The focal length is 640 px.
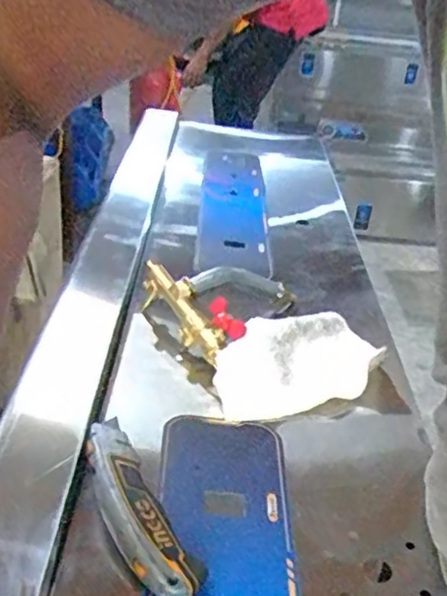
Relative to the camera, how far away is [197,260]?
817mm

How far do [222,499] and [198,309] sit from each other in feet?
0.695

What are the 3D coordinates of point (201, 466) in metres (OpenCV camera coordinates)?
(-0.017, 0.131, 0.483)

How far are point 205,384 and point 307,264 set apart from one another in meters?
0.283

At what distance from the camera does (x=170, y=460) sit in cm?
47.9

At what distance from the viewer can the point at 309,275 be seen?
79.8cm

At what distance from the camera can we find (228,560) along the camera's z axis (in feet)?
1.327

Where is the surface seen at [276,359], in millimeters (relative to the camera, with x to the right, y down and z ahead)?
(49, 58, 583)

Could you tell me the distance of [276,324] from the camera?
2.024 ft

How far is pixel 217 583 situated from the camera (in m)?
0.387

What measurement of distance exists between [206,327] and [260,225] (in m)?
0.350

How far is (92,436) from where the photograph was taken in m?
0.468

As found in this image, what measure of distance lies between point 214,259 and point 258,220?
13.6cm

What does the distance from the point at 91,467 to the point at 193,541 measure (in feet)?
0.304

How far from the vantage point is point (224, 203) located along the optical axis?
986mm

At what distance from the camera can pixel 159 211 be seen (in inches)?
35.73

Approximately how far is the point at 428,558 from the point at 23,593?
46.7 centimetres

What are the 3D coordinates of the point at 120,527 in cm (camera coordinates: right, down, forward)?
(-6.5, 14.5, 38.8)
